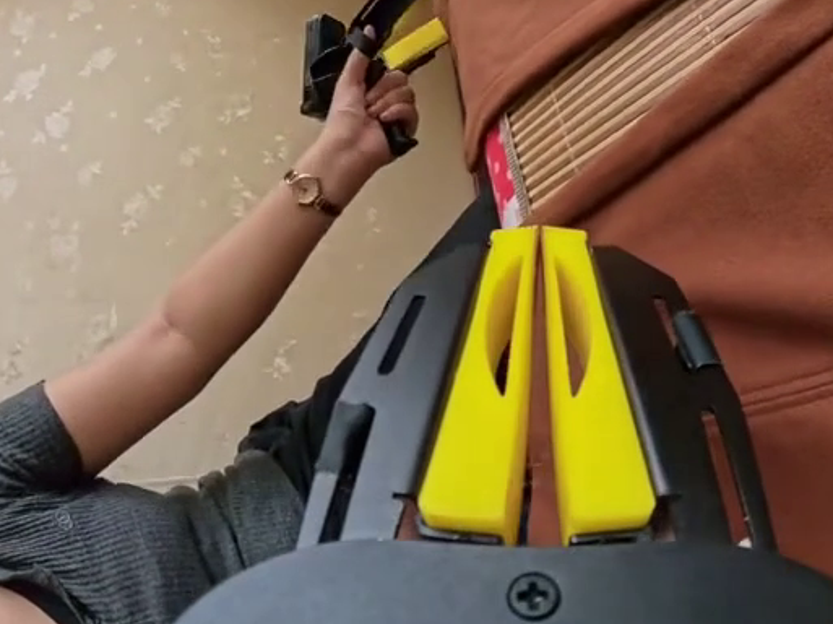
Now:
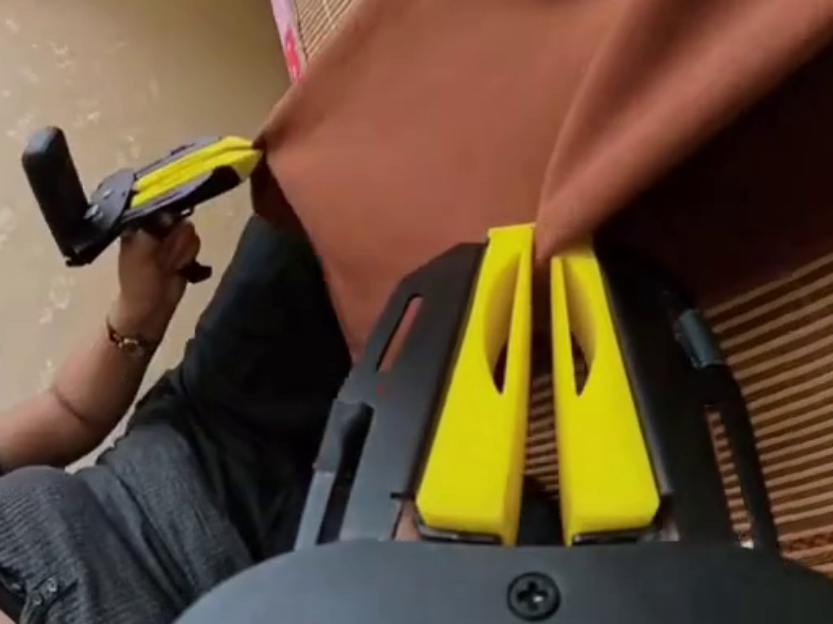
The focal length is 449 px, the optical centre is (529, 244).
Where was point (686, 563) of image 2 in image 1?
on the gripper
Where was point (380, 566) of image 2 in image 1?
on the gripper
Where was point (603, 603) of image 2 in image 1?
on the gripper
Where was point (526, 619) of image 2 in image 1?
on the gripper
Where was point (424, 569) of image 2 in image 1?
on the gripper
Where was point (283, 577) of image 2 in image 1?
on the gripper
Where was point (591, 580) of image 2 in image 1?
on the gripper
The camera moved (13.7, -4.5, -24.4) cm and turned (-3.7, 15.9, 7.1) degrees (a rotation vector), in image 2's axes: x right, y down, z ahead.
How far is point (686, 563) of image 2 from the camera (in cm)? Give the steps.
Match in image 1: it moves with the camera, so can't triangulate
Depth by eye ≈ 4.6 cm
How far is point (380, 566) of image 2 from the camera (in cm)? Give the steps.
Match in image 1: it moves with the camera, so can't triangulate
Depth by eye ≈ 4.6 cm
